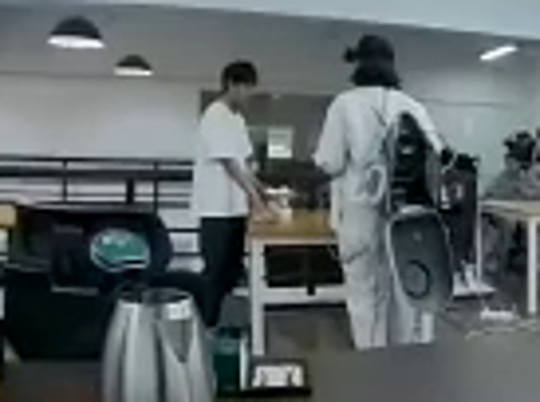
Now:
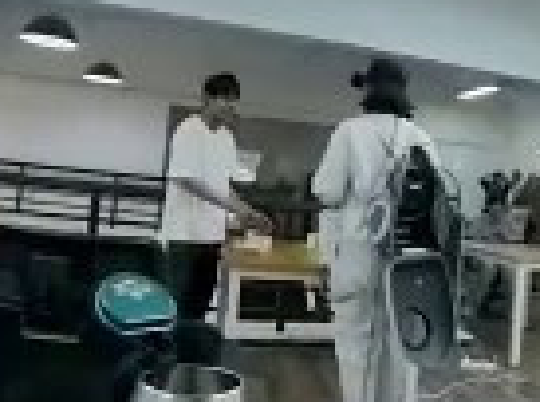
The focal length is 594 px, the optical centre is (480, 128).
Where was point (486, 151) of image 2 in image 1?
[509, 111]
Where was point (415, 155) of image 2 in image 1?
[405, 121]
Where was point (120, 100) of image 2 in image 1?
[151, 90]
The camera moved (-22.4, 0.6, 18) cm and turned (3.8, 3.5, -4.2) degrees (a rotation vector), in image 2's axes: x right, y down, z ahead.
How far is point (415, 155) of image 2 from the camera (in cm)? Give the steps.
In image 1: (405, 121)
Lens distortion: small
Without the rotation = (405, 121) rotated by (-3.8, -3.5, 4.2) degrees = (367, 154)
Disparity in x = 367 - 415 = -48 px
Pixels from centre = 367 - 480 = -113 px
Depth = (focal length · move right - pixels from centre · move ahead) / disparity = (594 · (-22.4) - (-113) · 18) / (-48) = (-13305.6 - (-2034)) / (-48) = -11271.6 / (-48) = 234.8 cm
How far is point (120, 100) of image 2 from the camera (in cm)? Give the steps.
In image 1: (151, 90)
Lens distortion: too large to triangulate
Depth by eye ≈ 515.2 cm
